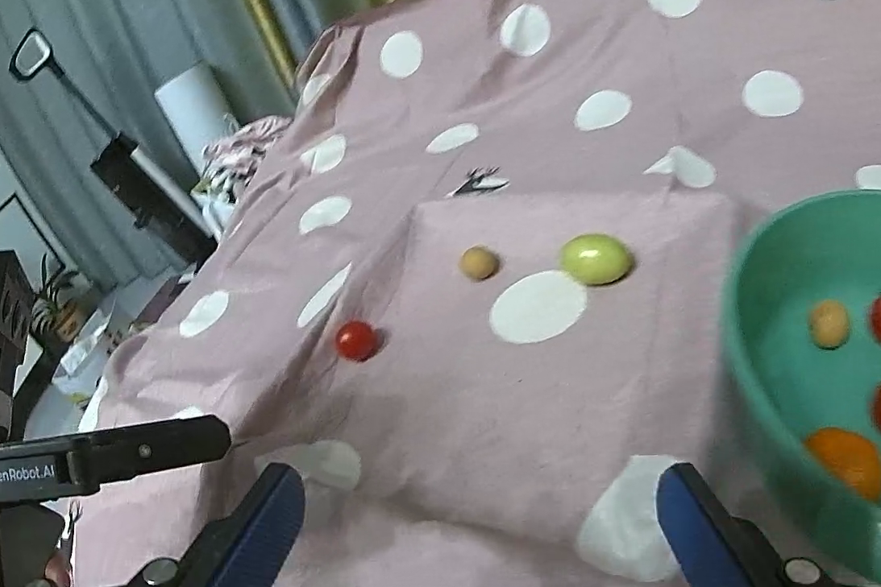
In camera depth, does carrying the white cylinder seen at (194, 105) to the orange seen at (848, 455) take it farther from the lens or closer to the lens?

Closer.

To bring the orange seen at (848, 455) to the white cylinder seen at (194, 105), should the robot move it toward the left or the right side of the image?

Left.

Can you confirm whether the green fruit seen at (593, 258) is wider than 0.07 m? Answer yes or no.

No.

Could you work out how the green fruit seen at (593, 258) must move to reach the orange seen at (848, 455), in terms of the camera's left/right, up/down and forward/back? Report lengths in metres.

0.074 m right / 0.100 m down / 0.168 m back.

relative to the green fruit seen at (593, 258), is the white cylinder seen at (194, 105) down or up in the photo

Up.

